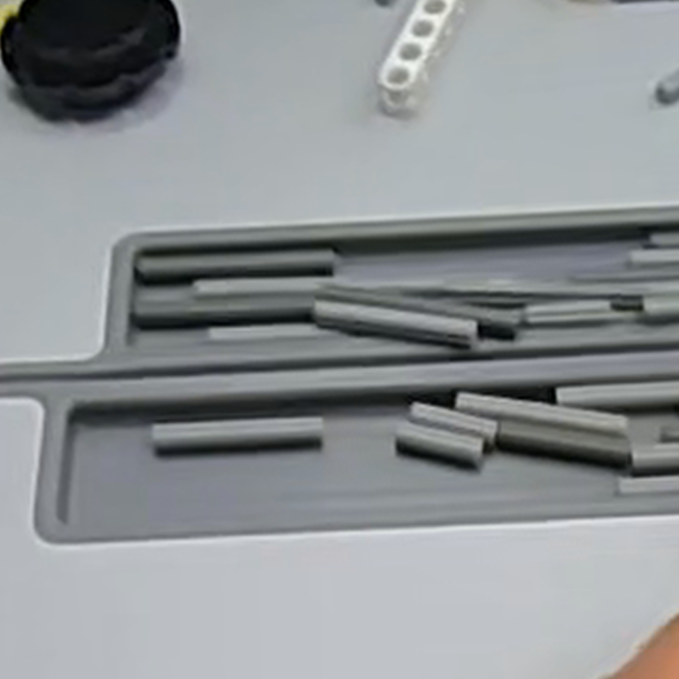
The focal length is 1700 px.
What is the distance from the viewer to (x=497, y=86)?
46.1 centimetres

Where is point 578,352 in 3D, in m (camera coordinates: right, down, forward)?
(0.056, 0.003, 0.398)

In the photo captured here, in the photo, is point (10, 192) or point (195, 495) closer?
point (195, 495)

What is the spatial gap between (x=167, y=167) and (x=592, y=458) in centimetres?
14.0

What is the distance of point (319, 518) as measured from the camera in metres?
0.386

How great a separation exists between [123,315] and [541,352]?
102 mm

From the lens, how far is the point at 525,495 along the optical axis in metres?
0.383

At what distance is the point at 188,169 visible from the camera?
0.445 m

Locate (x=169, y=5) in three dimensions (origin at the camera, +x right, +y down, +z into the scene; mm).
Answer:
(-46, -91, 467)

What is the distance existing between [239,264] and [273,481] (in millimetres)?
65

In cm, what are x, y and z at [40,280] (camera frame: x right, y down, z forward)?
(-7.4, -1.5, 42.2)

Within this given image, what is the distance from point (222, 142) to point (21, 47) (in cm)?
6.0

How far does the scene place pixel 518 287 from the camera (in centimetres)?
41.3

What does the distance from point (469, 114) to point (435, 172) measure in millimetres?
22

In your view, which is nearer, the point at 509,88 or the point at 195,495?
the point at 195,495

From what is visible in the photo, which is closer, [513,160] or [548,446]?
[548,446]

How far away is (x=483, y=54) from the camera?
1.532 feet

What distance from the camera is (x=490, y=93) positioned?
0.460 metres

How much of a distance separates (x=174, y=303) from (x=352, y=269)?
4.5 cm

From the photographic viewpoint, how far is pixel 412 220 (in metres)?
0.438

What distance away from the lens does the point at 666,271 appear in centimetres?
41.3
